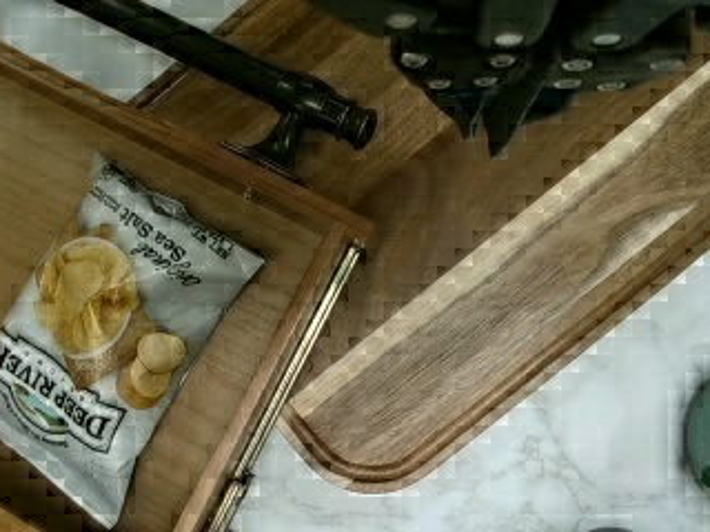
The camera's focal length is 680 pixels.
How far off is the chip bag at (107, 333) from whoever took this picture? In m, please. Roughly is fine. It's roughly 0.39 metres from the lens.
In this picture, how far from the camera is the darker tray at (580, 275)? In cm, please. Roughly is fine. Depth: 43 centimetres.
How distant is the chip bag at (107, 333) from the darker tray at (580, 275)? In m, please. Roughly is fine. Straight line: 0.29 metres.
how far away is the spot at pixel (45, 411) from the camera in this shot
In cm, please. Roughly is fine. 39 centimetres.
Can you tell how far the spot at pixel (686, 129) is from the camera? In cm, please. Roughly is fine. That's 43 centimetres.
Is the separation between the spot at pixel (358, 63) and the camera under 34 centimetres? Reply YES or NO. NO.
